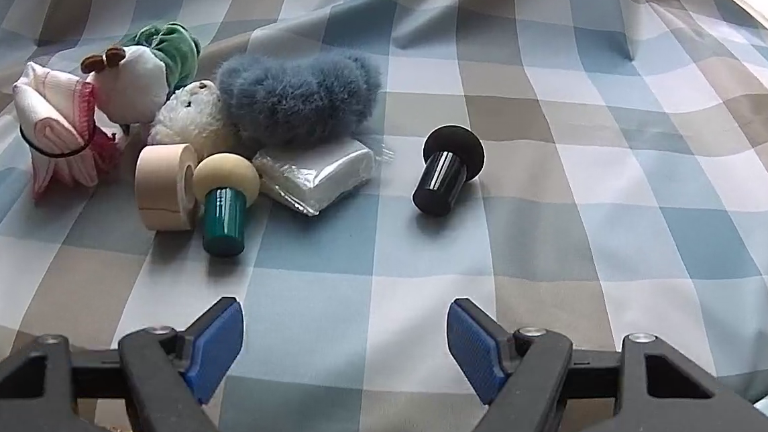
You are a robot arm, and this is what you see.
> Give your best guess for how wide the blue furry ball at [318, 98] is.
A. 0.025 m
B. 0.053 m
B
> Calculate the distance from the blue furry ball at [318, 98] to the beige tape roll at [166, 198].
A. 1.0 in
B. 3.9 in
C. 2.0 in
B
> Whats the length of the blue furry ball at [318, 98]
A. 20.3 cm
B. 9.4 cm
B
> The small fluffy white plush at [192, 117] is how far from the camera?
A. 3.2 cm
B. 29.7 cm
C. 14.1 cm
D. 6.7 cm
B
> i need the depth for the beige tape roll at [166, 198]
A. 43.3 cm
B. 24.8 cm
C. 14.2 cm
B
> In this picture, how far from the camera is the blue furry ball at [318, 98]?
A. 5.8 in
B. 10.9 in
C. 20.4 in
B
